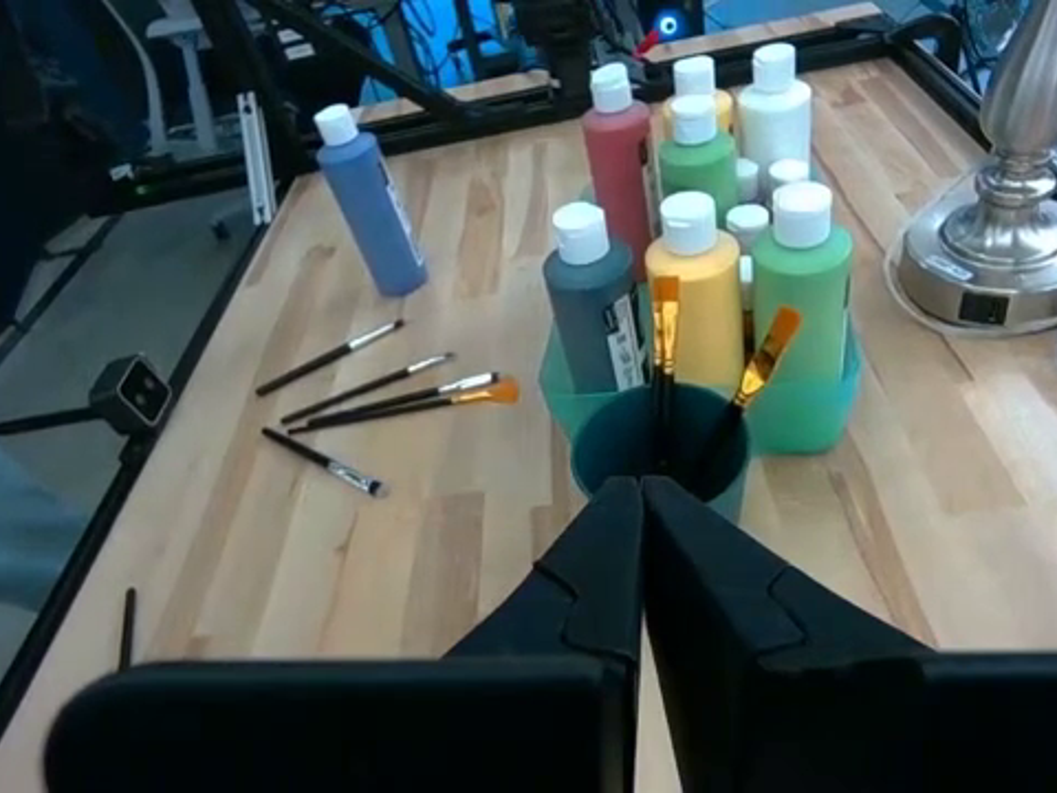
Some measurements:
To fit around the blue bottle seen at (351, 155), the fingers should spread 45 mm.
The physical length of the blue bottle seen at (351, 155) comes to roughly 165 mm.
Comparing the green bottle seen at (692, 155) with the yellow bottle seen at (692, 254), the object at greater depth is the green bottle.
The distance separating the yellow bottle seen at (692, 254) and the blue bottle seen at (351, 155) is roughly 329 mm.
